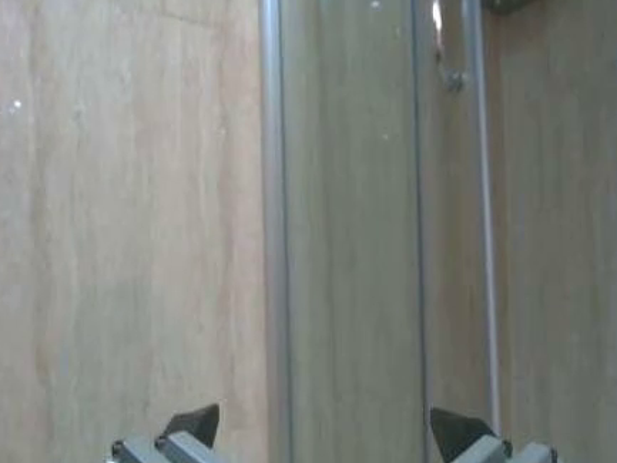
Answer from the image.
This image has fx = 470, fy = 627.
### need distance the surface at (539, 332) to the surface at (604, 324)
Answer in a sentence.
The segment joining the surface at (539, 332) and the surface at (604, 324) has a length of 17.6 centimetres.

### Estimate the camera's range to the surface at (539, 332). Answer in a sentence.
From where the picture was taken, the surface at (539, 332) is about 133.4 centimetres away.

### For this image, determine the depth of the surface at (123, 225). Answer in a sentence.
In camera coordinates, the surface at (123, 225) has a depth of 80.2 centimetres.

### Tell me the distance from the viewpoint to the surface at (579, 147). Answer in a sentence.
Relative to the camera, the surface at (579, 147) sits at a depth of 127.8 centimetres.

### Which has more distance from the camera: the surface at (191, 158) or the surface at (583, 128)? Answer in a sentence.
From the camera's viewpoint, the farther of the surface at (583, 128) and the surface at (191, 158) is the surface at (583, 128).

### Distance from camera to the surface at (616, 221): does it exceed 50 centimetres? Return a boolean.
true

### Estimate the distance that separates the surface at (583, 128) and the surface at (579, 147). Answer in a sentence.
The straight-line distance between the surface at (583, 128) and the surface at (579, 147) is 3.7 centimetres.

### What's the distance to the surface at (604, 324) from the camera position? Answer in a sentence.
The surface at (604, 324) lies at roughly 119.4 centimetres from the camera.

